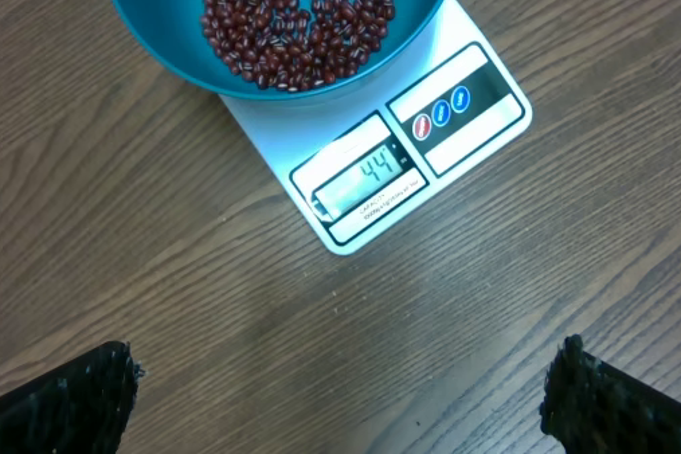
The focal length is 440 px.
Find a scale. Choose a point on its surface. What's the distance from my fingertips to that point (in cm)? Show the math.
Where the fingertips would meet: at (343, 367), depth ≈ 9.5 cm
Scale: at (366, 145), depth ≈ 26.5 cm
Ahead = object depth - fingertip depth = 26.5 - 9.5 = 17.0 cm
Right of the fingertips ≈ 1.2 cm
Down from the fingertips ≈ -7.5 cm
Straight-line distance = sqrt(ahead^2 + right^2 + down^2) = sqrt(17.0^2 + 1.2^2 + (-7.5)^2) = 18.6 cm
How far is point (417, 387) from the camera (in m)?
0.275
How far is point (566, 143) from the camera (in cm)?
27.7
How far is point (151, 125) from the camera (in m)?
0.296
